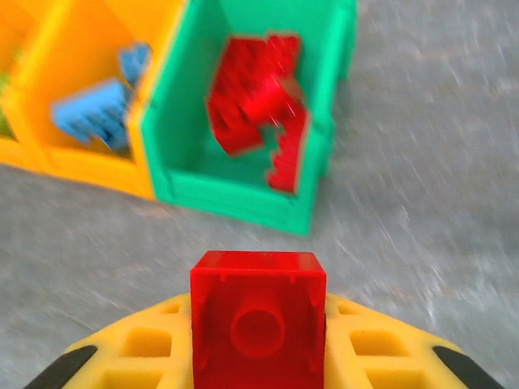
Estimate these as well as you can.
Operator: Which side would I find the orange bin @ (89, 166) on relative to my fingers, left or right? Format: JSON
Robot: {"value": "left"}
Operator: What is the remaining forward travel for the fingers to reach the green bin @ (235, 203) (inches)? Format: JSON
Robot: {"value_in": 5.0}
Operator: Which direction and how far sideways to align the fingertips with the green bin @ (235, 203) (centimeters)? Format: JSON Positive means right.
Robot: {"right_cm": -1.9}
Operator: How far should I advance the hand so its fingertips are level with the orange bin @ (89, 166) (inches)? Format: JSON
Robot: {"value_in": 6.7}
